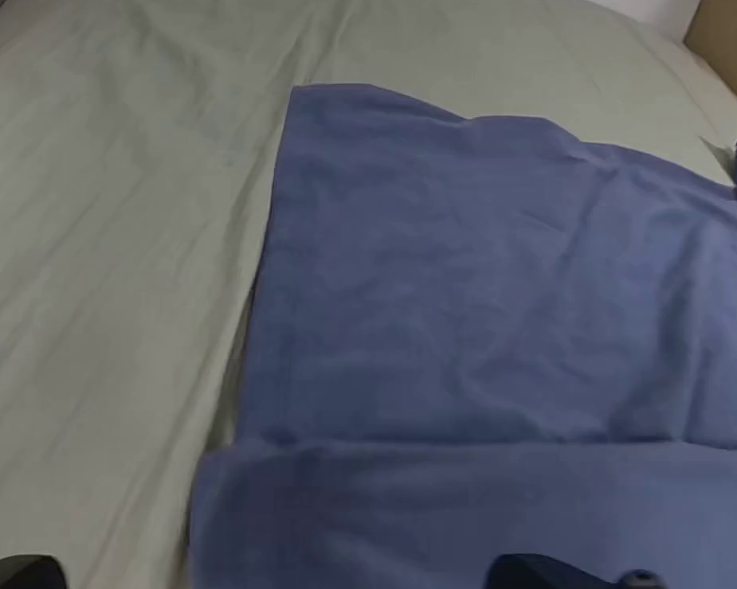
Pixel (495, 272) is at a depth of 23.1 cm.
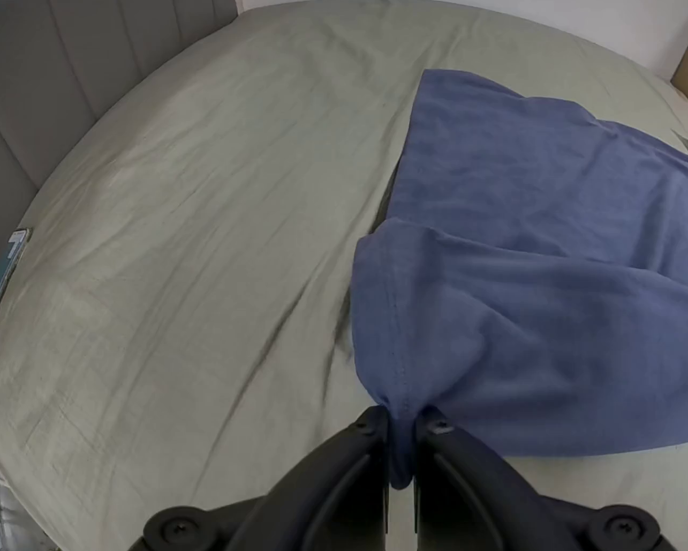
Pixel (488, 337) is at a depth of 14.6 cm.
